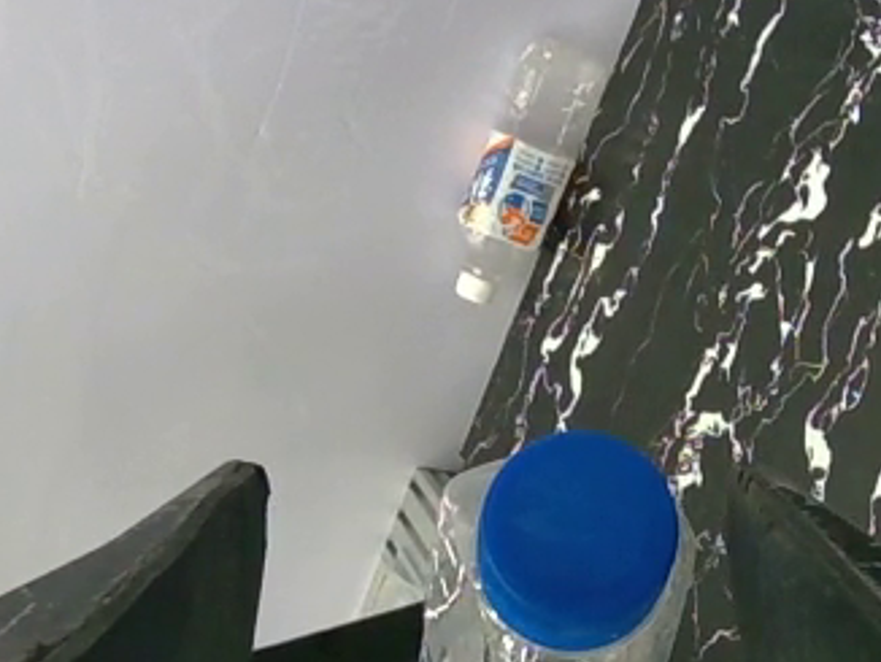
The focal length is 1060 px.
[INFO] the blue cap sideways correction: right: 1.1 cm
